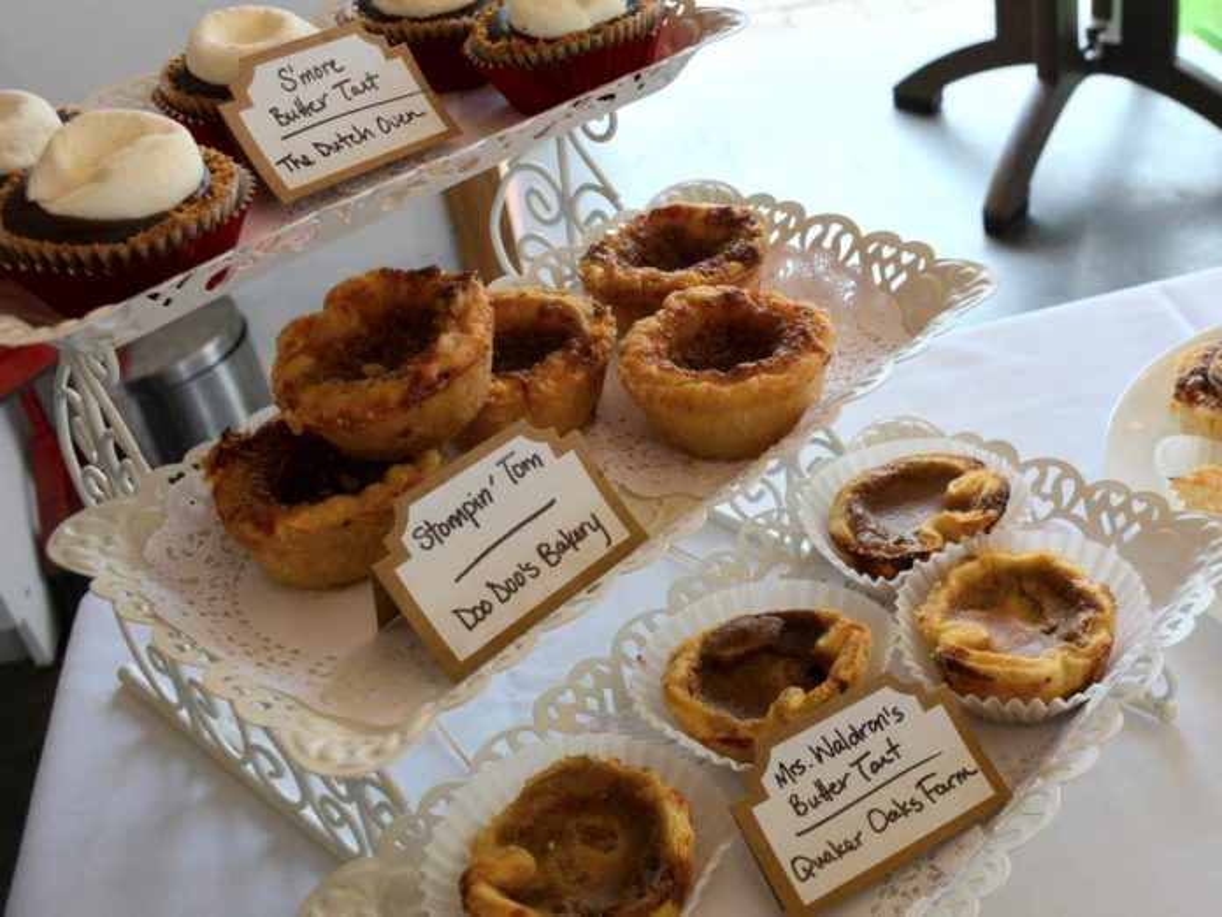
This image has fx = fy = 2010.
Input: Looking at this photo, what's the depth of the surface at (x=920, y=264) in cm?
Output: 80.1
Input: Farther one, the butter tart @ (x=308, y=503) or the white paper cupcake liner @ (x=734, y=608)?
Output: white paper cupcake liner
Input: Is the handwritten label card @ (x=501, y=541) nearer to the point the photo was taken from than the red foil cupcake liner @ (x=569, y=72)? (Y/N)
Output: Y
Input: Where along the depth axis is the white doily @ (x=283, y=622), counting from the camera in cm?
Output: 69.1
